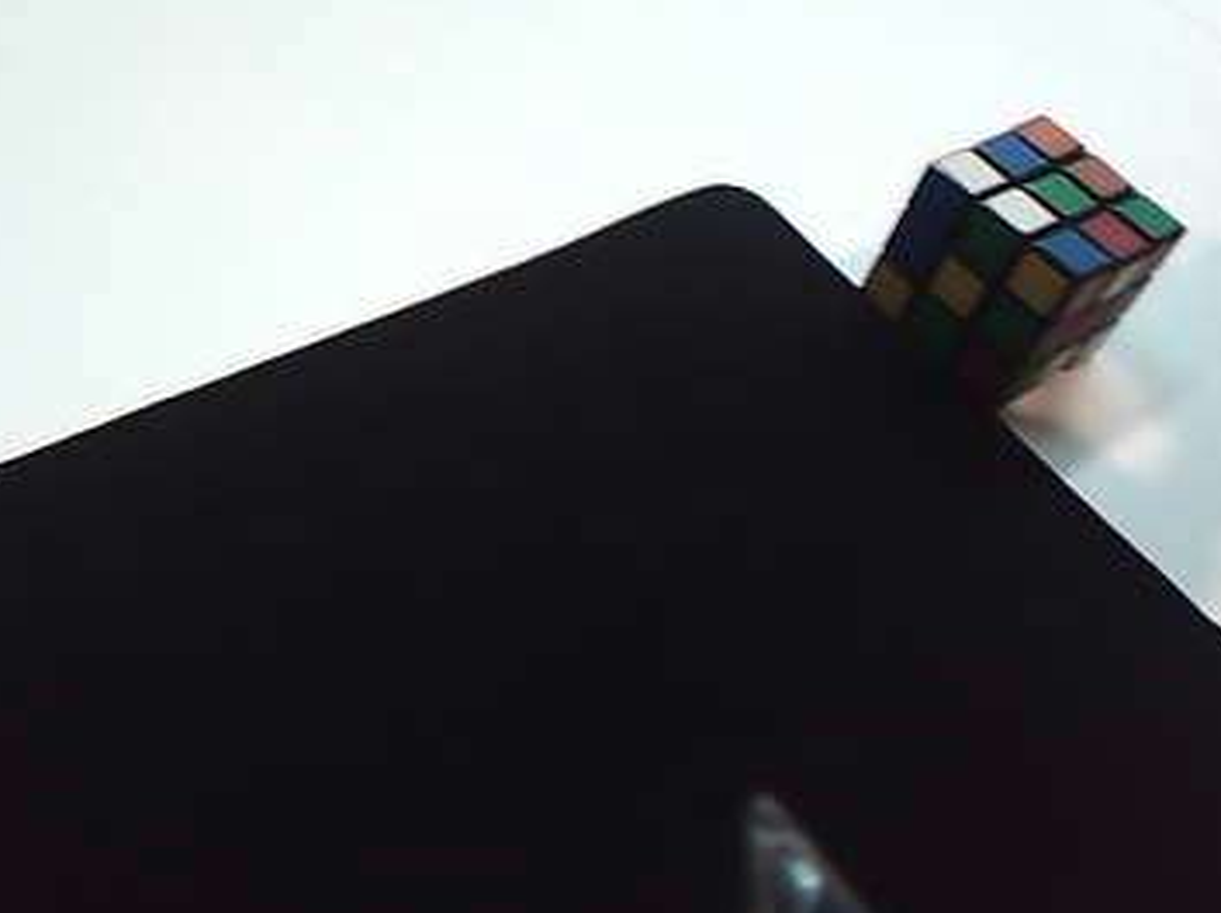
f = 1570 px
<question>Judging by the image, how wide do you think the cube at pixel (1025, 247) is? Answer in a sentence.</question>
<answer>The width of the cube at pixel (1025, 247) is 8 centimetres.</answer>
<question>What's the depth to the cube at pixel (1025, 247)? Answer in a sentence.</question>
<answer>The estimated depth of the cube at pixel (1025, 247) from the camera is 45 centimetres.</answer>
